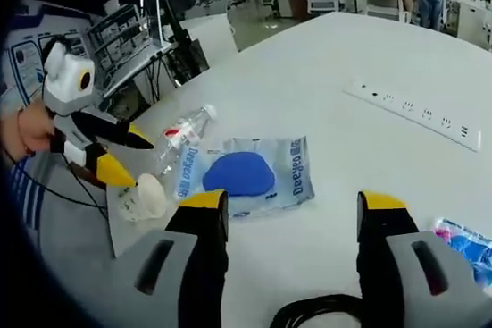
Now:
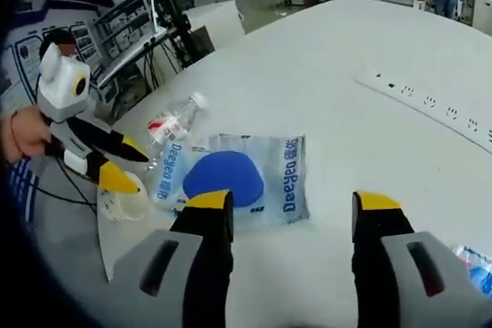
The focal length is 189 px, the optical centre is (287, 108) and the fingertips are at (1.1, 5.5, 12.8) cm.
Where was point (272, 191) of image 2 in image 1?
[283, 180]
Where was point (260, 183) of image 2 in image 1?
[271, 175]
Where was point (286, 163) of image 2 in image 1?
[292, 158]
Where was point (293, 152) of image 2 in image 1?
[297, 149]
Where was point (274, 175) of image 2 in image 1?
[283, 168]
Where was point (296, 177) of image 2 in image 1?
[301, 167]
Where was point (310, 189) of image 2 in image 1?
[313, 177]
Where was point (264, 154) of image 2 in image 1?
[273, 153]
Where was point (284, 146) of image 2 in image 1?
[289, 145]
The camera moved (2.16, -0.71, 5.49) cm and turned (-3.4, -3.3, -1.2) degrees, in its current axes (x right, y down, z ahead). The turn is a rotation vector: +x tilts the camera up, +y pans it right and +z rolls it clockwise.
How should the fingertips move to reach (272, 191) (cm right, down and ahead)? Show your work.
Match in image 1: (283, 180)
Lens distortion: small
With the camera's turn undone = (283, 180) rotated by (3.4, 3.3, 1.2) degrees = (293, 167)
Parallax in y = 167 - 191 = -24 px
Pixels from centre = 167 - 108 = 59 px
Depth = (focal length * move down - pixels from centre * move ahead) / parallax = (189 * (-0.71) - 59 * 5.49) / (-24) = (-134.19 - 323.91) / (-24) = -458.1 / (-24) = 19.1 cm
Right of the camera: about -1.6 cm
Down from the camera: about 9.0 cm
From the fingertips = (right, down, depth) - fingertips = (-1.6, 9.0, 19.1) - (1.1, 5.5, 12.8) = (-2.7, 3.5, 6.3) cm
Would closing now pinch that exact spot? no
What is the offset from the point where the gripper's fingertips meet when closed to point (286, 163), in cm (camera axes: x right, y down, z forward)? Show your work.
Match in image 1: (292, 158)
Lens distortion: small
With the camera's turn undone = (292, 158) rotated by (3.4, 3.3, 1.2) degrees = (302, 147)
Parallax in x = 302 - 286 = 16 px
Pixels from centre = 302 - 287 = 15 px
Depth = (focal length * move right - pixels from centre * move ahead) / parallax = (189 * 2.16 - 15 * 5.49) / 16 = (408.24 - 82.35) / 16 = 325.89 / 16 = 20.4 cm
Right of the camera = (x - centre x) * depth / focal length = (286 - 287) * 20.4 / 189 = -0.1 cm
Down from the camera = (y - centre y) * depth / focal length = (163 - 108) * 20.4 / 189 = 5.9 cm
From the fingertips = (right, down, depth) - fingertips = (-0.1, 5.9, 20.4) - (1.1, 5.5, 12.8) = (-1.2, 0.4, 7.6) cm
Would closing now pinch that exact spot? no
